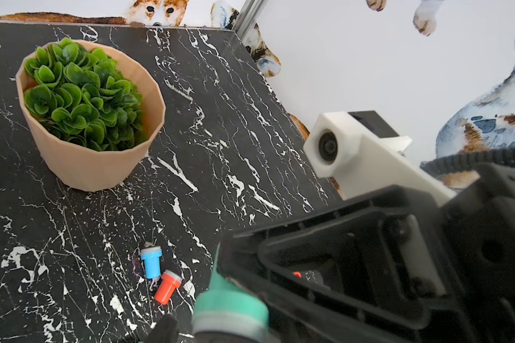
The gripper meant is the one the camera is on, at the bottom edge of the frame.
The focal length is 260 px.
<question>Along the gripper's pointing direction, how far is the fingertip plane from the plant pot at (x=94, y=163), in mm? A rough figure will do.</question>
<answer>174 millimeters.</answer>
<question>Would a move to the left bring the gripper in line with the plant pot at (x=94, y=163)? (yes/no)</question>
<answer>yes</answer>
